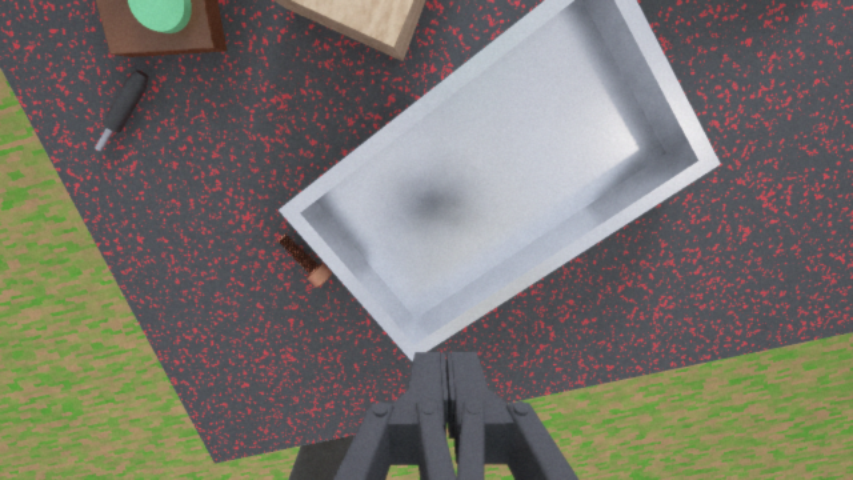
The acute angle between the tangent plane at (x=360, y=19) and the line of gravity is 64°.
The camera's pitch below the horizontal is 71°.
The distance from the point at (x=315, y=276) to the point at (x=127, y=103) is 6 in.
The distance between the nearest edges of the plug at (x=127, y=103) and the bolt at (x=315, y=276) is 4 in.
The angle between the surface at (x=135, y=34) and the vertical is 90°.
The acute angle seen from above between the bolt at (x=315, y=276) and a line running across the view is 50°.
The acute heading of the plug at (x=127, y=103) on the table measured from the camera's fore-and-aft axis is 40°.
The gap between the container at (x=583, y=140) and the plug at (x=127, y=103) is 4 in.
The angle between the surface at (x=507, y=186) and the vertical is 90°.
